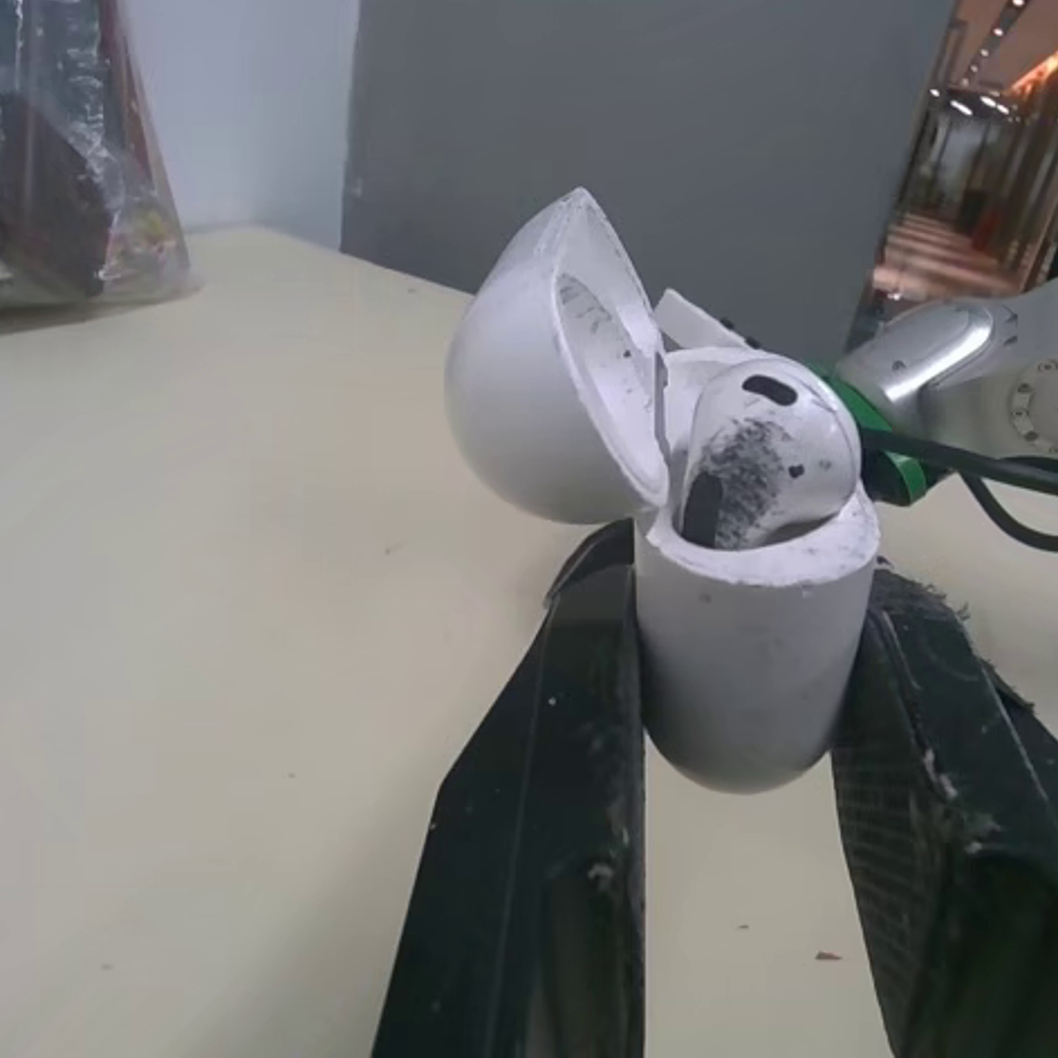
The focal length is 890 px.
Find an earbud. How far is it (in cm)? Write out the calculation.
Location: (776, 458)
Edges: (769, 359), (769, 541)
Size in the image = 541 − 359 = 182 px
True size ≈ 1.5 cm
Distance from the camera = focal length × true size ÷ size in the image = 890 × 1.5 ÷ 182 = 7.3 cm
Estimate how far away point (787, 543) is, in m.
0.069
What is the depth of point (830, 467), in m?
0.070
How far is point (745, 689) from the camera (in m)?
0.072
